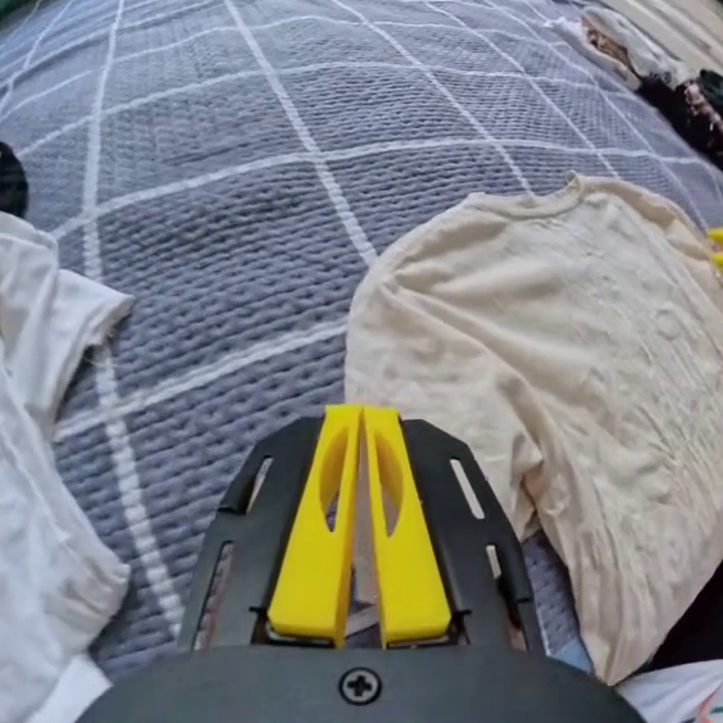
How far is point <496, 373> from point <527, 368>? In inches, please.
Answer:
1.4 inches
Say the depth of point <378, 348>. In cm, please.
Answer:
21.7 centimetres
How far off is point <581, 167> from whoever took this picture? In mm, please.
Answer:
357 millimetres
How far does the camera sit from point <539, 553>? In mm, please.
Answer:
187 millimetres
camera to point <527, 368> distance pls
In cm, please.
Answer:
23.4 centimetres
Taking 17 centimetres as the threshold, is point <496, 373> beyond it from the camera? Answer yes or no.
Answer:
yes
